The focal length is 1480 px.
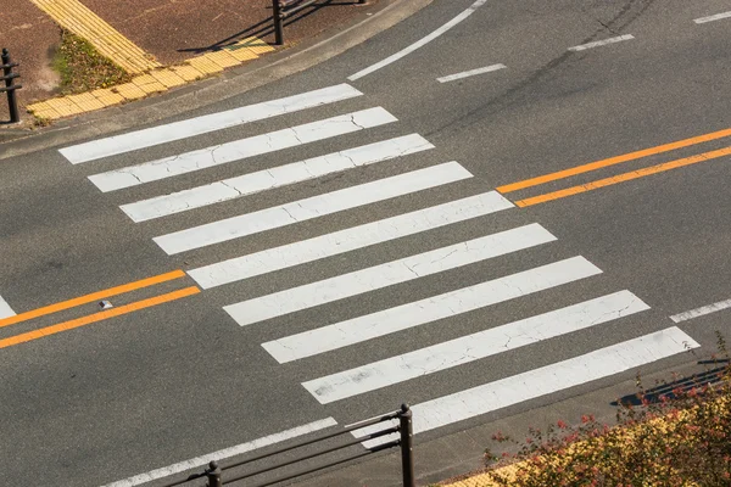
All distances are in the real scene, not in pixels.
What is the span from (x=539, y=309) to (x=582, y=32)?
24.0 feet

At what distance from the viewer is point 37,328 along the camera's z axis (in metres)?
16.5

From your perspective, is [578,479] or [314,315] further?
[314,315]

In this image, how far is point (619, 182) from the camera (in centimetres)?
1920

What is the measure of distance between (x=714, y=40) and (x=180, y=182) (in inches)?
344

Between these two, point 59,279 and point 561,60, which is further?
point 561,60

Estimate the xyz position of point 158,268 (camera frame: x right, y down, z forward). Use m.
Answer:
(-2.44, 0.29, 17.52)

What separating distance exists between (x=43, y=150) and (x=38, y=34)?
10.5ft

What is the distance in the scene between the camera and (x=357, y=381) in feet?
51.8

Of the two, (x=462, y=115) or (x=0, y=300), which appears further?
(x=462, y=115)

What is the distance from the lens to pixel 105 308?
1681 centimetres

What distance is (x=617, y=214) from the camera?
731 inches

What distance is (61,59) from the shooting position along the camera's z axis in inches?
862

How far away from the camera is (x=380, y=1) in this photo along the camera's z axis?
23.8 meters

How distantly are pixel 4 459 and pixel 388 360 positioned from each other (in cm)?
416

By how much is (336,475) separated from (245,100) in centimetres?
788

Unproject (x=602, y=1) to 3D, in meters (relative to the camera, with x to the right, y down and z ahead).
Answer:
(3.79, -3.86, 23.72)

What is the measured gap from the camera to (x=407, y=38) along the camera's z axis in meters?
22.7

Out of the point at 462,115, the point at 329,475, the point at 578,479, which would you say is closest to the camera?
the point at 578,479

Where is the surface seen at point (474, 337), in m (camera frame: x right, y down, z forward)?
(1.21, 1.05, 16.44)

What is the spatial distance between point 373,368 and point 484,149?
494 cm

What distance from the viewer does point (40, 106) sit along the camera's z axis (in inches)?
826

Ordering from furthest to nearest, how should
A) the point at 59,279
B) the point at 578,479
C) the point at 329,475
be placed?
the point at 59,279 → the point at 329,475 → the point at 578,479
